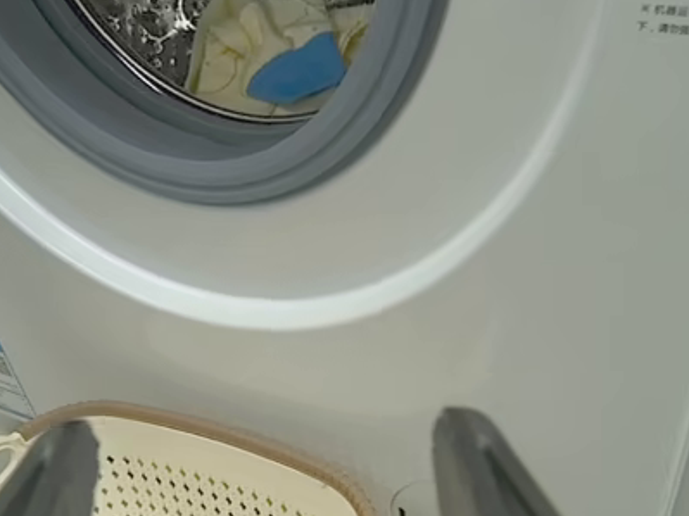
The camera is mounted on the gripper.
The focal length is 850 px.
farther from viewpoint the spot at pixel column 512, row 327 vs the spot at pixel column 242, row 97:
spot at pixel column 242, row 97
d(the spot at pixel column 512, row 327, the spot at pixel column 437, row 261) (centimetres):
5
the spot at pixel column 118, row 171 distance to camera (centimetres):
53
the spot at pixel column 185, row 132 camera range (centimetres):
54
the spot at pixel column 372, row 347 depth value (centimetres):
49
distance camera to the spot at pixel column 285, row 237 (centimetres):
50
